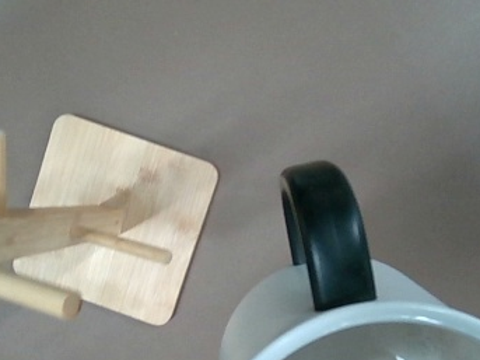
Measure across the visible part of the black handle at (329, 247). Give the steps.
True size ~ 4.0 cm
Edge pixels: (312, 163), (341, 306)
Size in pixels = sqrt((341 - 312)**2 + (306 - 163)**2) = 146 px
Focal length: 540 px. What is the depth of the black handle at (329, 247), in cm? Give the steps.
Distance = focal length * true size / size in pixels = 540 * 4.0 / 146 = 14.8 cm
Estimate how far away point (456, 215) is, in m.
0.498
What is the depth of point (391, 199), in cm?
50.0
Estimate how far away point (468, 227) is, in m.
0.498
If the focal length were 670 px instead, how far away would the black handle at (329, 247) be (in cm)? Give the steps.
Distance = focal length * true size / size in pixels = 670 * 4.0 / 146 = 18.4 cm
